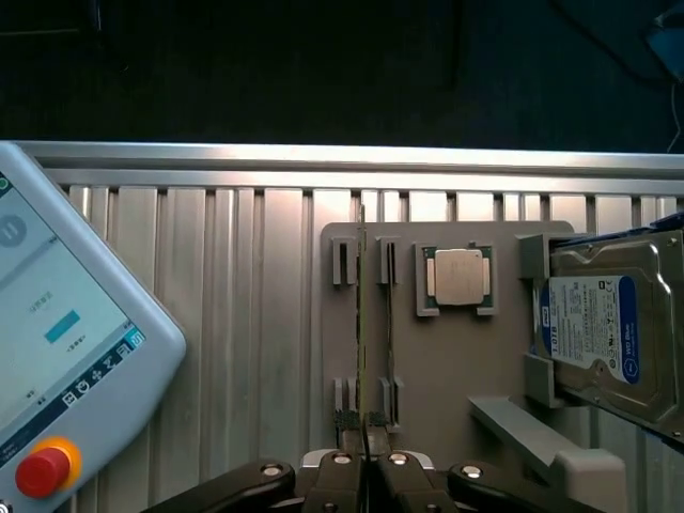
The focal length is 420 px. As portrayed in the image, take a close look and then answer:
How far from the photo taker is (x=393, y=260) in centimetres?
31.6

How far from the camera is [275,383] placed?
336 mm

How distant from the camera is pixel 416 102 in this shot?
121.6 cm

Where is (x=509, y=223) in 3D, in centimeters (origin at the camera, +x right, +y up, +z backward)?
(13.8, 3.1, -34.4)

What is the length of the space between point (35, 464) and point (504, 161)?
1.346 ft

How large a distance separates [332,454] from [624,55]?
63.15 inches

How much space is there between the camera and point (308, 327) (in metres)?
0.340

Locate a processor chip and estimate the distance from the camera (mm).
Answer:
(459,275), 324 mm

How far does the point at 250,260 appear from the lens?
34.3cm

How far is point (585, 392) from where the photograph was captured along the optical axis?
0.872 feet

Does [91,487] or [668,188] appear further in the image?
[668,188]

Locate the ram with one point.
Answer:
[361,322]

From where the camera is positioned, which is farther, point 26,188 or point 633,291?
point 26,188

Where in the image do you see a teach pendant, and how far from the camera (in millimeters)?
(65, 353), 299 millimeters

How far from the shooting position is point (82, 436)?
11.56 inches

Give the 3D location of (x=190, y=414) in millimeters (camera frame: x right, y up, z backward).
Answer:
(-120, -121, -333)

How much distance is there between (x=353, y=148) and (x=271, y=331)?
16.5cm

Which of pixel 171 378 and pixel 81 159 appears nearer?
pixel 171 378

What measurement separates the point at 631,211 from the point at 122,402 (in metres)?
0.431

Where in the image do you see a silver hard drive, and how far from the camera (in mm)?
[605,332], 246 mm

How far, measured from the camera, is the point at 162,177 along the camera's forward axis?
343mm
